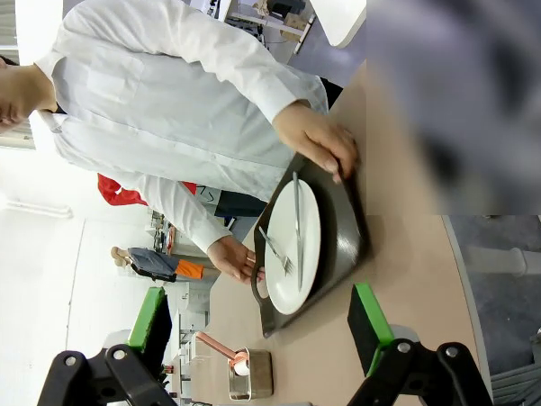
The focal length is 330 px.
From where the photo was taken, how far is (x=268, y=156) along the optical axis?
756 millimetres

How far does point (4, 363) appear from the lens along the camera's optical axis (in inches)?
136.20

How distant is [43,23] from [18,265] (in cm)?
397.6

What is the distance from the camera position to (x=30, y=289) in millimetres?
4209

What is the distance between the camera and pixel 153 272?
445.5 cm

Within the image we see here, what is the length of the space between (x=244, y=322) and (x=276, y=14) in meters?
3.355

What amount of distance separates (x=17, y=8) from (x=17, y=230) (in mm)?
3963

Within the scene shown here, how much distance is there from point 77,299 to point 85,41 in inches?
205.91

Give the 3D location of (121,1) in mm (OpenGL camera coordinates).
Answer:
(-296, 405, -516)

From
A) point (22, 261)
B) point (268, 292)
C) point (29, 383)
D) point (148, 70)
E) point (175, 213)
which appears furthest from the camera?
point (22, 261)

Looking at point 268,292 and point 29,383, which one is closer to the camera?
point 268,292

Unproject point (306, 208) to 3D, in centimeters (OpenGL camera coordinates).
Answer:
(6.5, -1.0, -58.7)

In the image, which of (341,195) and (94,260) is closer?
(341,195)

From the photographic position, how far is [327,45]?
2.478 metres

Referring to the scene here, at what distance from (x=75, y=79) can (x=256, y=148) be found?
1.420ft

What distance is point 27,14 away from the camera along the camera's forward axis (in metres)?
2.162

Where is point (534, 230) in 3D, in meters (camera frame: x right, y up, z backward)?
(0.930, -0.091, -0.878)

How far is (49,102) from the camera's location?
593mm

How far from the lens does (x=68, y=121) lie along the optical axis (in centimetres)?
61.0

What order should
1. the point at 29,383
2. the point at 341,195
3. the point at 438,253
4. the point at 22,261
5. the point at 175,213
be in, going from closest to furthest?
the point at 438,253 < the point at 341,195 < the point at 175,213 < the point at 29,383 < the point at 22,261

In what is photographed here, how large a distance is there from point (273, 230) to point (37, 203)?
582.2 cm

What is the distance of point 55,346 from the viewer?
4.012 metres

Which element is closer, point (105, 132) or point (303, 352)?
point (303, 352)
